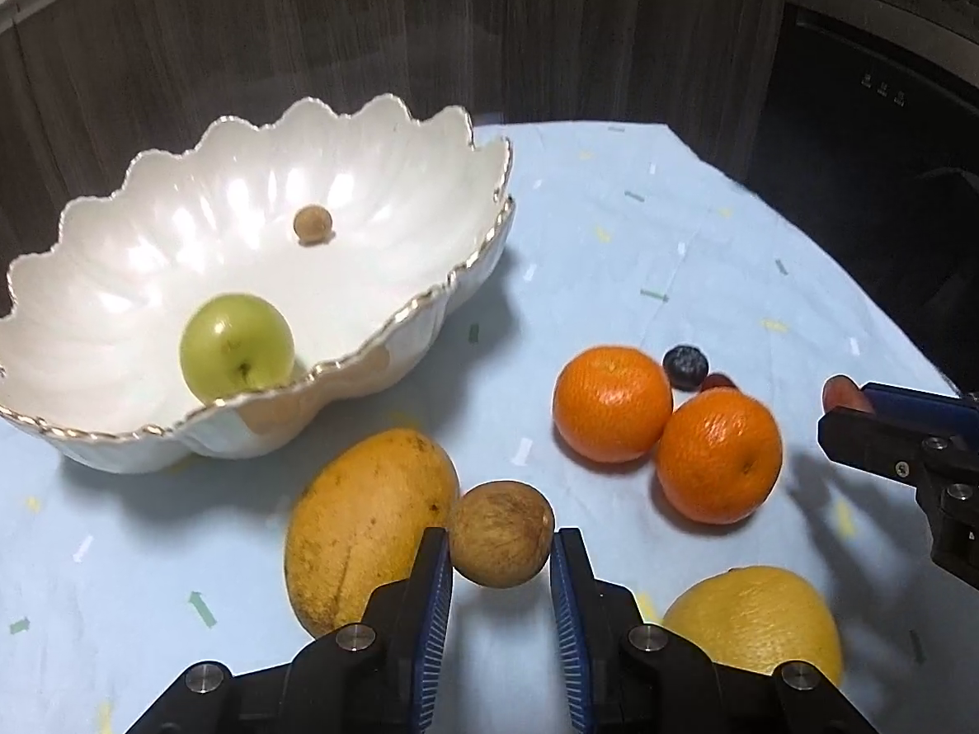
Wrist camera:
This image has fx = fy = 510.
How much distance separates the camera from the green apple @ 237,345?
Roughly 16.8 centimeters.

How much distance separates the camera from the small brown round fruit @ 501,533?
Roughly 10.9 centimeters.

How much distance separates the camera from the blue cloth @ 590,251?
Roughly 27.8 centimeters.

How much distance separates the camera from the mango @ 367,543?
Roughly 13.9 centimeters.

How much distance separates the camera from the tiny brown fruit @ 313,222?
Roughly 26.4 centimeters.

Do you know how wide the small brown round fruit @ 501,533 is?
Maybe 2.3 centimeters.

